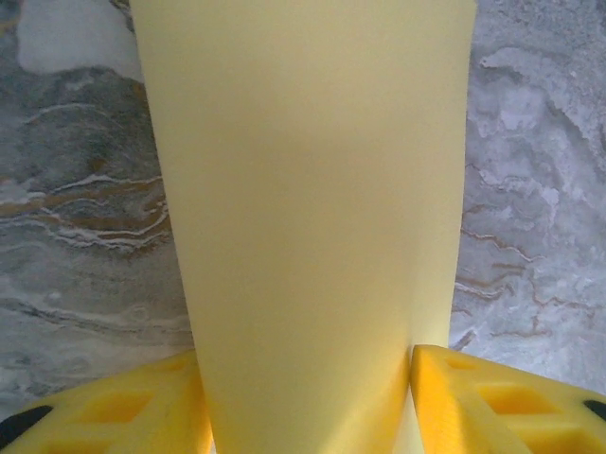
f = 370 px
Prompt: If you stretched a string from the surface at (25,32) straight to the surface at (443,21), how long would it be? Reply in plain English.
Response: About 9.6 centimeters apart.

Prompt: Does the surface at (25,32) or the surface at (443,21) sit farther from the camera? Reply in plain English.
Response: The surface at (443,21) is deeper.

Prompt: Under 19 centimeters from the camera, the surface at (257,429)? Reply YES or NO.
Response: YES.

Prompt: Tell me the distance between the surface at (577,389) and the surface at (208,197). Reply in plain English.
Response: It comes to 8.1 centimeters.

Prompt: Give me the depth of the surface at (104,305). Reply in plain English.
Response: About 8.1 centimeters.

